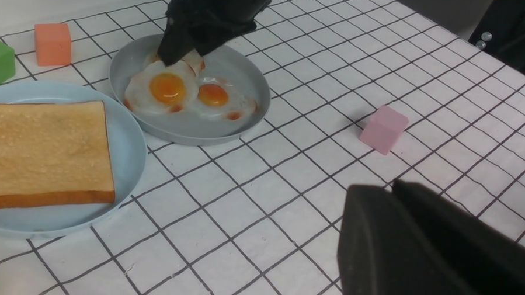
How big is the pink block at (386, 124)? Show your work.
True size ≈ 5.3 cm
Edge pixels: (372, 147), (395, 111)
Apparent size = √((395 - 372)² + (147 - 111)²) = 43 px
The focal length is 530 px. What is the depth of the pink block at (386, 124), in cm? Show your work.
Depth = focal length · true size / apparent size = 530 · 5.3 / 43 = 65.3 cm
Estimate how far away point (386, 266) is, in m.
0.09
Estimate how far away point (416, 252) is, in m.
0.09
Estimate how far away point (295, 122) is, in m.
0.64
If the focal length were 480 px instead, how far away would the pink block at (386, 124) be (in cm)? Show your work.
Depth = focal length · true size / apparent size = 480 · 5.3 / 43 = 59.2 cm
